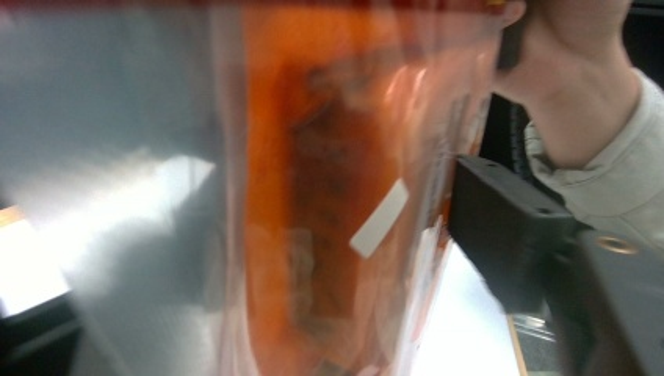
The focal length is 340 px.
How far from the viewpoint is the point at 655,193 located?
0.245 m

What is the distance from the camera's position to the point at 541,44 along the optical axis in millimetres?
206

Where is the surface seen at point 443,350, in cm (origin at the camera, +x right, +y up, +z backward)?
(9.2, -13.3, -27.7)

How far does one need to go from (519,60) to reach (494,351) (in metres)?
0.227

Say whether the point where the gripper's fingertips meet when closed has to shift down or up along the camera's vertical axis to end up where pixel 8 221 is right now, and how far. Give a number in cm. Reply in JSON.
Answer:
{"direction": "down", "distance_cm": 4.1}

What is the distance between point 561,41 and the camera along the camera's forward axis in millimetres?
205

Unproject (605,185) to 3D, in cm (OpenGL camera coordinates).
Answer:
(20.6, 0.2, -25.4)

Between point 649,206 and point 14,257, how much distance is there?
0.534 metres

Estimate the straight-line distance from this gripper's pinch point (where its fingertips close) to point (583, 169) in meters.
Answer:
0.238

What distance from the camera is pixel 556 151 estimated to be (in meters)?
0.258

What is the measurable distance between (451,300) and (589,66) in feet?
0.743

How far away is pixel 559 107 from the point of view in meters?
0.232

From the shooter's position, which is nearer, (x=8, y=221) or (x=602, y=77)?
(x=602, y=77)

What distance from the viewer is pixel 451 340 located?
0.287 metres

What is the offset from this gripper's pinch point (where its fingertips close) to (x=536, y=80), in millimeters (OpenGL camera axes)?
(128, 65, -111)

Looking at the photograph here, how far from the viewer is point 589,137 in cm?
24.2

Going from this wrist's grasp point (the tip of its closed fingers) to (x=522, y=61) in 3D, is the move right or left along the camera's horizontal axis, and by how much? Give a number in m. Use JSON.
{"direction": "right", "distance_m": 0.114}

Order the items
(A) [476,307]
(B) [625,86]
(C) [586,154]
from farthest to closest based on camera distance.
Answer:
(A) [476,307] → (C) [586,154] → (B) [625,86]

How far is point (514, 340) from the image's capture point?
11.62 inches

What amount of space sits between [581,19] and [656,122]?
10.1 centimetres

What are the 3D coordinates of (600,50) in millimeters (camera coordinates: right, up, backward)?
(165, 85, -207)

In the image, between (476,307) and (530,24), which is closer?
(530,24)

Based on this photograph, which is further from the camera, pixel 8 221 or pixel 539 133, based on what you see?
pixel 8 221

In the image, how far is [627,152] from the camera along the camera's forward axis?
23.7 cm

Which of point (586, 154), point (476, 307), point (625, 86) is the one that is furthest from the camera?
point (476, 307)

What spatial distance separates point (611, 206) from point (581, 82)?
0.107 meters

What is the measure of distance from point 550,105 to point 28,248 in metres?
0.469
